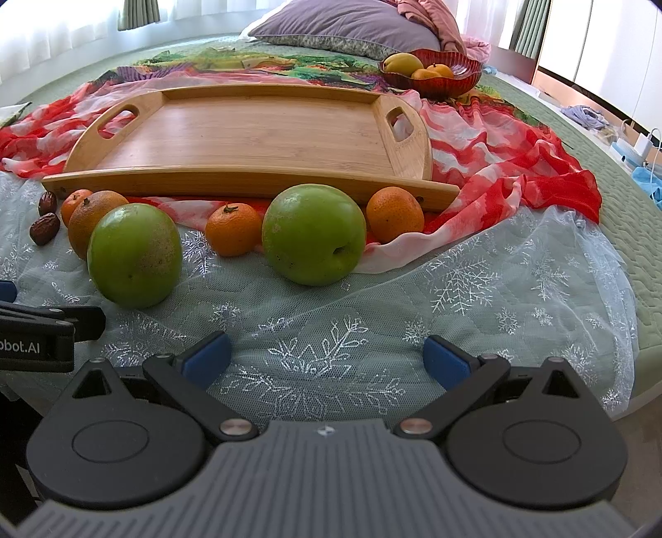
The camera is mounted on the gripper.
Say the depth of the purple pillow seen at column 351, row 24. about 75.7 cm
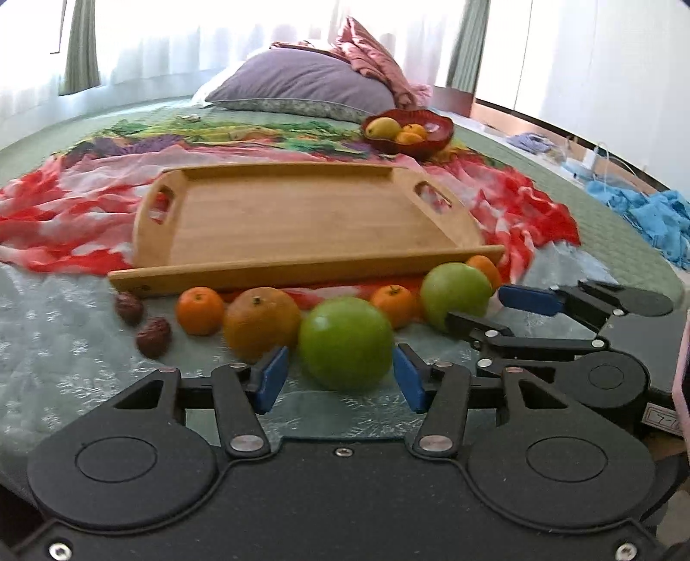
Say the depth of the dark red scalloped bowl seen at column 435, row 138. about 66.5 cm
